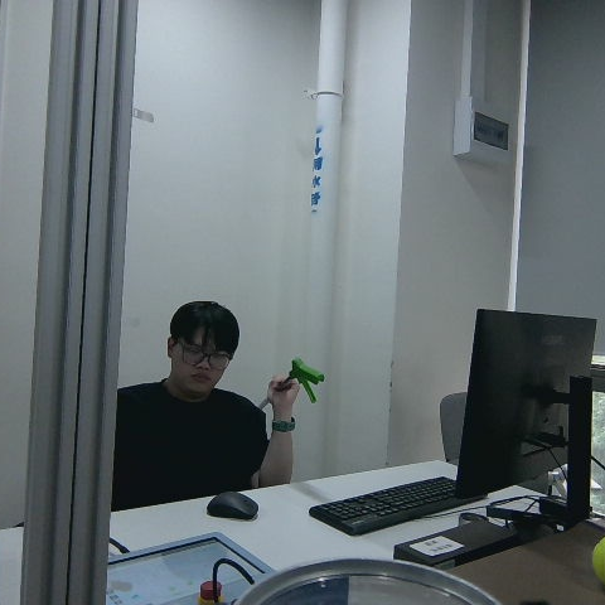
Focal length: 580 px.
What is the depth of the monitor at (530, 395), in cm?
110.6
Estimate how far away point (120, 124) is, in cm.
49.0
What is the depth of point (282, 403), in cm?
162.3
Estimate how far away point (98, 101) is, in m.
0.478
